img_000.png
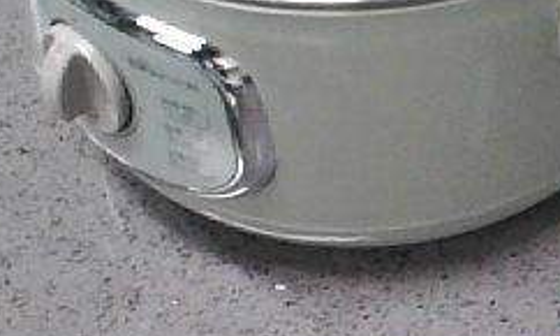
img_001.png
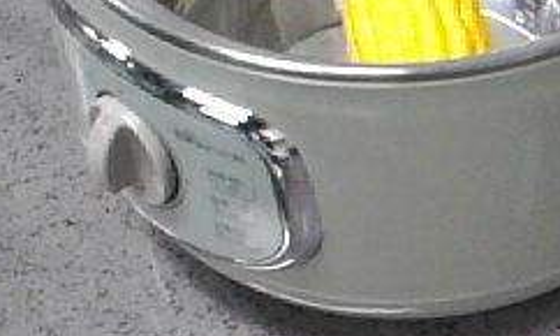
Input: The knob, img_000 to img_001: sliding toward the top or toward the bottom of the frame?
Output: toward the bottom
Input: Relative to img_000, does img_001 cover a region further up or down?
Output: up
